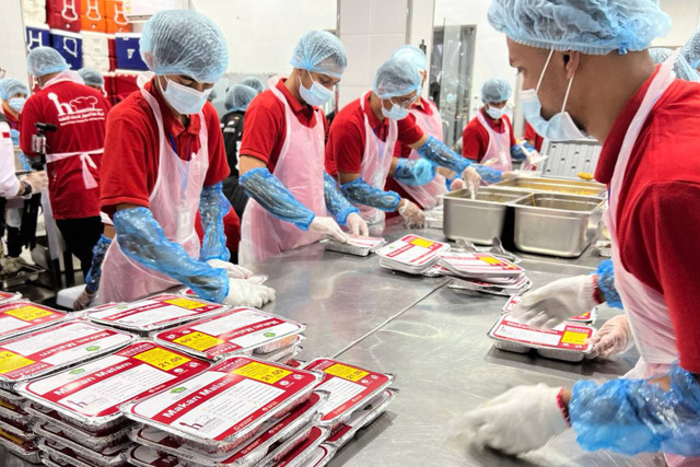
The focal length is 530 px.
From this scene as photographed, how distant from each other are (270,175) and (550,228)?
4.17 feet

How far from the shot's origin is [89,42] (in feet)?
21.2

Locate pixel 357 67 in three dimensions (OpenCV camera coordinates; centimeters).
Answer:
(6, -140, 449)

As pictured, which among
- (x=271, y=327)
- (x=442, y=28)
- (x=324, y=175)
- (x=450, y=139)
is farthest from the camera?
(x=450, y=139)

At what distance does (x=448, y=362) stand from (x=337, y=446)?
51 cm

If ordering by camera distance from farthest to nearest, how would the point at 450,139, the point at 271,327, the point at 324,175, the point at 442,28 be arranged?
the point at 450,139 → the point at 442,28 → the point at 324,175 → the point at 271,327

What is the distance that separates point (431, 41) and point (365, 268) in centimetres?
330

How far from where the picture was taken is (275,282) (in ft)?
6.68

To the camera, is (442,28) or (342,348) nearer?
(342,348)

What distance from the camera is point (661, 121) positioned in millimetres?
866

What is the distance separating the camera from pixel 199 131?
2.09 meters

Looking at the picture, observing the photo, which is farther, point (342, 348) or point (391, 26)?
point (391, 26)

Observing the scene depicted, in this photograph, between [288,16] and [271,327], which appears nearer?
[271,327]

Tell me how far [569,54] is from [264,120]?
66.6 inches

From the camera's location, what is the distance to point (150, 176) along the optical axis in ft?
6.23

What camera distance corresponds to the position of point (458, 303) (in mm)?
1843

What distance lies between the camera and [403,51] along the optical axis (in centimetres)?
377

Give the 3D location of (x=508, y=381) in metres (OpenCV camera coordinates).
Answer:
(0.39, 0.37, 1.32)

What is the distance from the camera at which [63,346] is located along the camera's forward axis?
111 cm

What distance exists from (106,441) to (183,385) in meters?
0.15

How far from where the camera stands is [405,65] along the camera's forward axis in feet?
9.55

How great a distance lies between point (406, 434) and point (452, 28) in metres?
6.02

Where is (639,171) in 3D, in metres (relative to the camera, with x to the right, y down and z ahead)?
(0.45, -0.10, 0.84)
